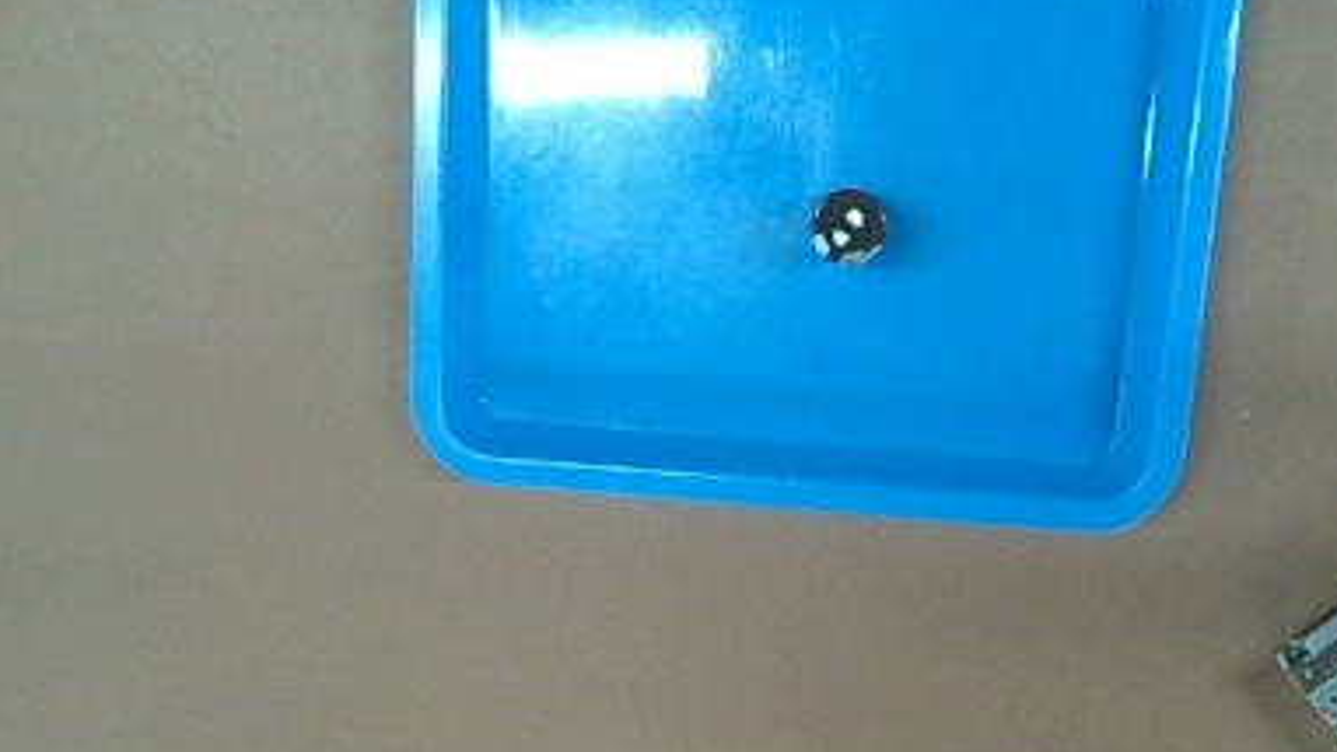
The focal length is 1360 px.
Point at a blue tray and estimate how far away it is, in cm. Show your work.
Position in the image: (677, 47)
Edges: (419, 163), (1212, 210)
Apparent size = √((1212 - 419)² + (210 - 163)²) = 794 px
True size ≈ 33.3 cm
Distance from the camera = focal length · true size / apparent size = 1360 · 33.3 / 794 = 57.0 cm
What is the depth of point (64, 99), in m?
0.599
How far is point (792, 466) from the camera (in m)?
0.599
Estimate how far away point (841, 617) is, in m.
0.630
